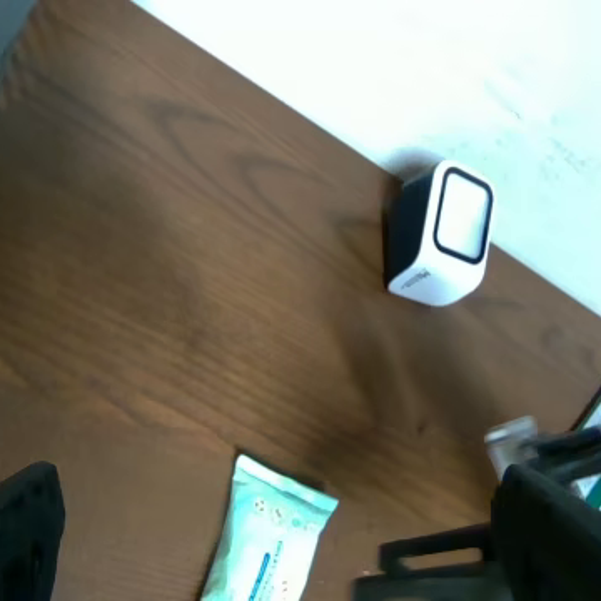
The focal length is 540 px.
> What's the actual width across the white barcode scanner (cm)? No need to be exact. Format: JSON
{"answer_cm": 10}
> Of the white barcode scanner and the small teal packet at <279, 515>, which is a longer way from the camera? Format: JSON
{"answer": "white barcode scanner"}
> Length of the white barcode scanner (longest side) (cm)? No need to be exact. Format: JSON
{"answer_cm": 14}
